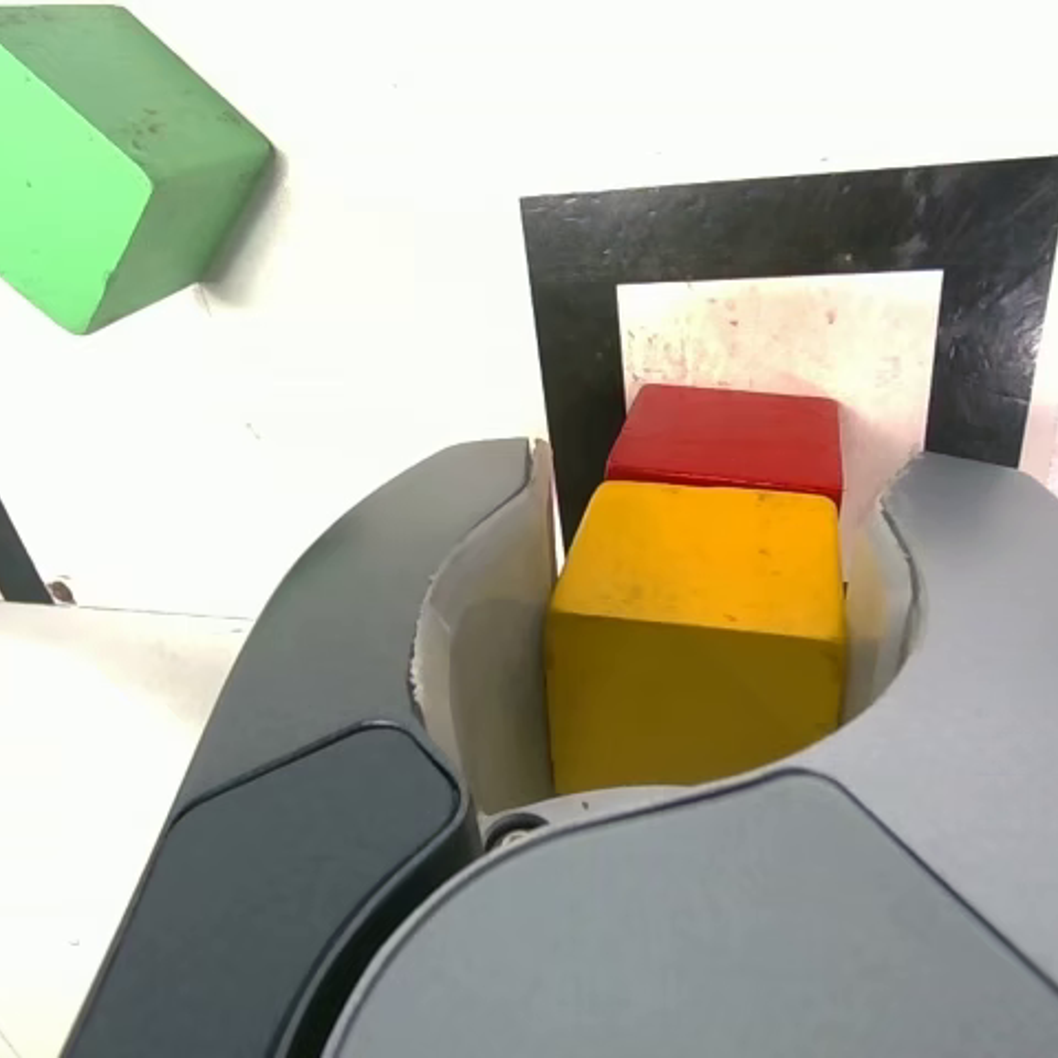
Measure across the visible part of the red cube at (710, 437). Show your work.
Real span ≈ 4.0 cm
Endpoints: (622, 428), (841, 451)
Apparent span = √((841 − 622)² + (451 − 428)²) = 220 px
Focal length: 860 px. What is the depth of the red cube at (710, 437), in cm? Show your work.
Depth = focal length × real span ÷ apparent span = 860 × 4.0 ÷ 220 = 15.6 cm
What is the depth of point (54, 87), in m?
0.140
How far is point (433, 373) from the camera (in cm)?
19.4
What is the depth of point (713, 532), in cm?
13.1
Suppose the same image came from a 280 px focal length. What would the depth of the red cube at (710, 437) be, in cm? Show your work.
Depth = focal length × real span ÷ apparent span = 280 × 4.0 ÷ 220 = 5.1 cm
